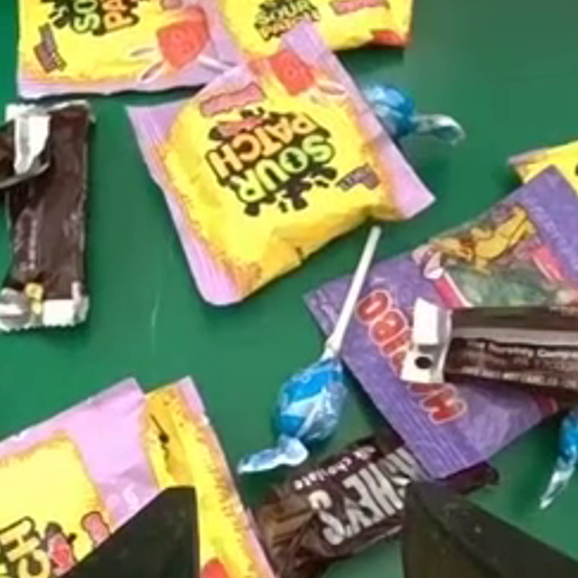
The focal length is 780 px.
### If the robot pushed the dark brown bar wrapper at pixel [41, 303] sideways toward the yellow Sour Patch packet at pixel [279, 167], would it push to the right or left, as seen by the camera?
Right

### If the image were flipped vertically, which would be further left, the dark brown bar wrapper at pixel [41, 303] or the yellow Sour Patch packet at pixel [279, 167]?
The dark brown bar wrapper

